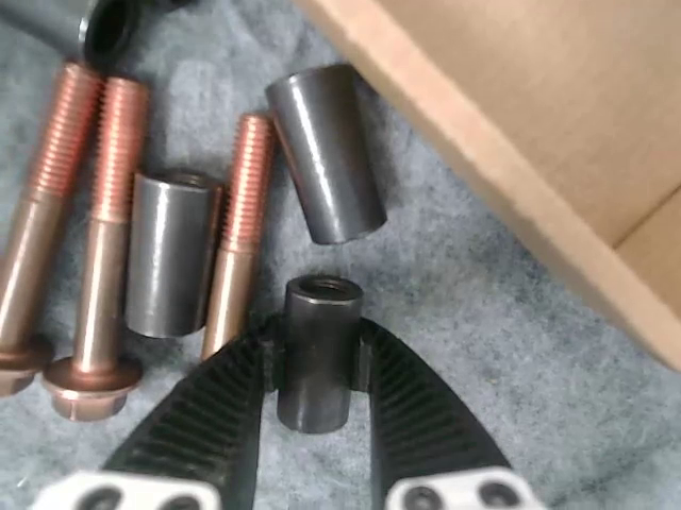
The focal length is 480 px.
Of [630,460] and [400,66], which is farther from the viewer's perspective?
[630,460]

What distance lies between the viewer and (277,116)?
0.11 m

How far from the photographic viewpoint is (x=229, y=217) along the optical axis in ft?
0.39

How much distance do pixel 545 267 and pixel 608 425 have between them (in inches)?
2.21

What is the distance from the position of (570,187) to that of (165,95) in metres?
0.10

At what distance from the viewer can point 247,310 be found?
12.4cm

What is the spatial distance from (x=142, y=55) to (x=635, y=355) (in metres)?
0.15

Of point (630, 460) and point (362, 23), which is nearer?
point (362, 23)

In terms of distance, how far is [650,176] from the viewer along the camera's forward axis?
124 millimetres

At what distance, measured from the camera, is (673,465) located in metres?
0.15

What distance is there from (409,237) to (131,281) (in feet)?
0.23

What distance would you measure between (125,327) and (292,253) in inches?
1.83

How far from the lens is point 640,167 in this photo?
0.12m

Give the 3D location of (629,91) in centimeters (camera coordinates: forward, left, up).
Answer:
(11.9, -7.2, 3.9)

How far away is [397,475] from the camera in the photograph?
0.08 metres

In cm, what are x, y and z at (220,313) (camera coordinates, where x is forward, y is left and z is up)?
(11.9, 2.9, -1.5)

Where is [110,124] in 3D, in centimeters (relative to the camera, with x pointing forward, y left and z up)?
(10.9, 5.1, 2.9)

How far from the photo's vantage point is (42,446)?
0.448 feet

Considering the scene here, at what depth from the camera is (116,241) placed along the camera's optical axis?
113 mm

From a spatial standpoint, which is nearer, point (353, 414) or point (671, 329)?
point (671, 329)

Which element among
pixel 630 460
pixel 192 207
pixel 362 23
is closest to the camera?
pixel 362 23

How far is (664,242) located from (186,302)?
0.12 metres

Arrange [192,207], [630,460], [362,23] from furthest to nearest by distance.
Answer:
1. [630,460]
2. [192,207]
3. [362,23]
